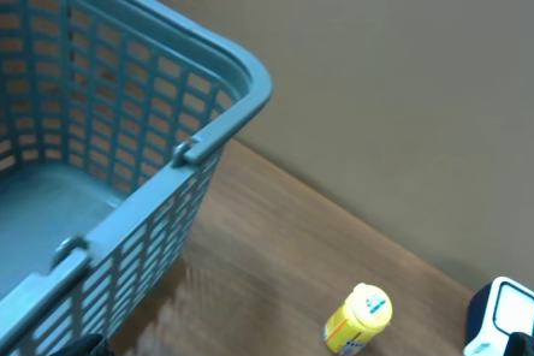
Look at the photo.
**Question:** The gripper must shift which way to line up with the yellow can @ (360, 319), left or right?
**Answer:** Right.

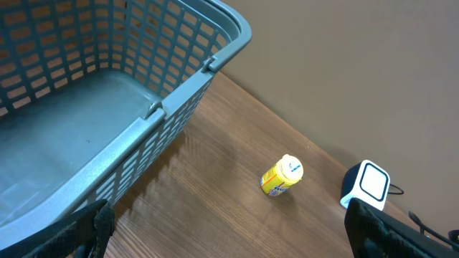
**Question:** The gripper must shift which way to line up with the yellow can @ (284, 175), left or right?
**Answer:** Right.

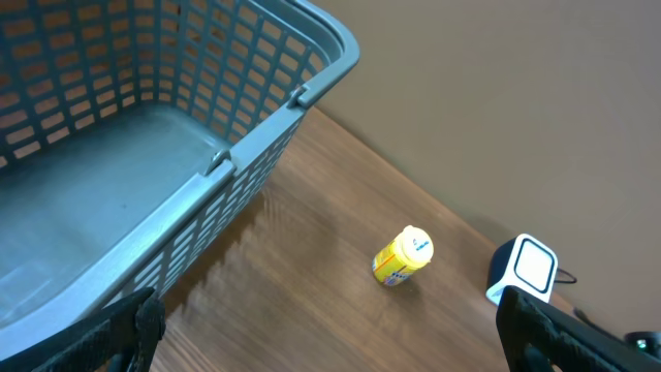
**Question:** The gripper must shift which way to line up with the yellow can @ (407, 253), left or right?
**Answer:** Right.

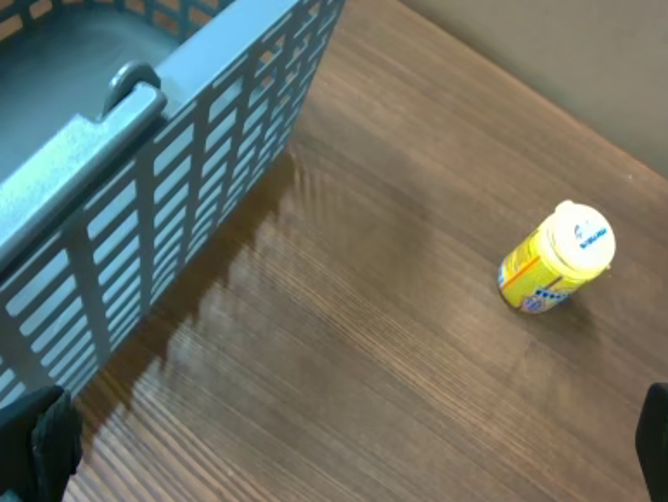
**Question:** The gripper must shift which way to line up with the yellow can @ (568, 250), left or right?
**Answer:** Right.

